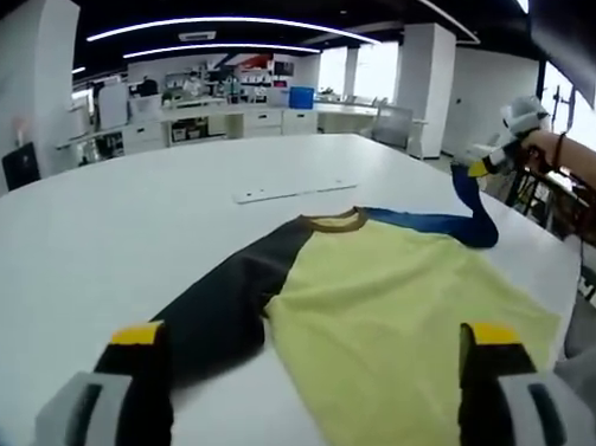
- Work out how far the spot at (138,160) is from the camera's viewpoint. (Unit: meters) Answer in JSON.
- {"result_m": 0.789}
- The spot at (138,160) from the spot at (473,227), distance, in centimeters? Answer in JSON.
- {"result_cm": 106.2}
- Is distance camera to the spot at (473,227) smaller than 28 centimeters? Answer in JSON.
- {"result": false}
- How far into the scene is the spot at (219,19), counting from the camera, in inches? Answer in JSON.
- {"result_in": 136.5}
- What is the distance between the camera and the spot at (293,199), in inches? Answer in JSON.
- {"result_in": 20.9}
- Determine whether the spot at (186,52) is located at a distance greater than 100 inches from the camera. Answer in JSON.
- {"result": true}
